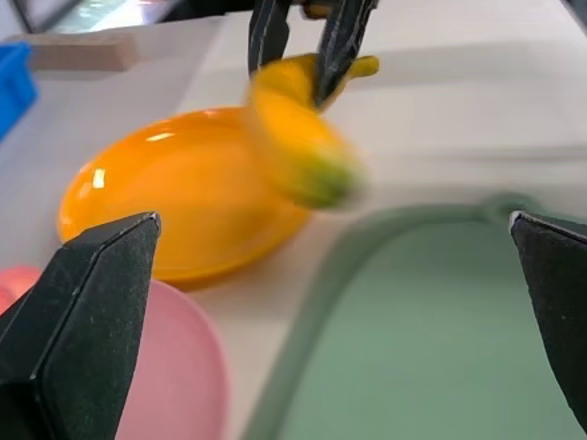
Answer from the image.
Input: I need to know: is the spot at pixel x=52, y=276 nearer the camera than the spot at pixel x=428, y=232 is? Reply YES or NO.
Output: YES
Input: Can you tell how far the spot at pixel x=331, y=362 is from the camera?
Output: 10.7 in
Input: Tell me which of the spot at pixel x=215, y=372 and the spot at pixel x=535, y=291 sits nearer to the lens.
Output: the spot at pixel x=535, y=291
Input: How far back from the lens is the spot at pixel x=239, y=316?
Output: 12.0 in
Input: is the spot at pixel x=119, y=43 closer than 39 in to the camera
Reply YES or NO.
Output: YES
Input: Estimate the real-world distance between the spot at pixel x=119, y=43 and the spot at pixel x=331, y=362.
Output: 19.4 in
